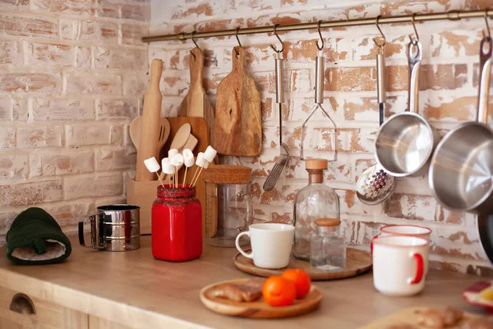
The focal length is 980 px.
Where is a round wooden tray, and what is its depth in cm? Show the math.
Position in the image: (351, 269)
Endpoints: (237, 267), (370, 264)
Size in the image = √((370 − 237)² + (267 − 264)²) = 133 px
Actual size ≈ 25.4 cm
Distance from the camera = focal length × actual size ÷ size in the image = 980 × 25.4 ÷ 133 = 187.2 cm
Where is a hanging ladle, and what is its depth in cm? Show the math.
Position in the image: (375, 174)
Endpoints: (374, 204), (379, 15)
Size in the image = √((379 − 374)² + (204 − 15)²) = 189 px
Actual size ≈ 37.2 cm
Distance from the camera = focal length × actual size ÷ size in the image = 980 × 37.2 ÷ 189 = 192.9 cm
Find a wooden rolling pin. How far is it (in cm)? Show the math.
Position in the image: (150, 122)
Endpoints: (143, 180), (158, 59)
Size in the image = √((158 − 143)² + (180 − 59)²) = 122 px
Actual size ≈ 27.5 cm
Distance from the camera = focal length × actual size ÷ size in the image = 980 × 27.5 ÷ 122 = 220.9 cm
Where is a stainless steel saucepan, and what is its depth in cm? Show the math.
Position in the image: (407, 130)
Endpoints: (403, 176), (417, 39)
Size in the image = √((417 − 403)² + (176 − 39)²) = 138 px
Actual size ≈ 26.3 cm
Distance from the camera = focal length × actual size ÷ size in the image = 980 × 26.3 ÷ 138 = 186.8 cm
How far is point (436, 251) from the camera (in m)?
1.888
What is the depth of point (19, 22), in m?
2.081
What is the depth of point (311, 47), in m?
2.045
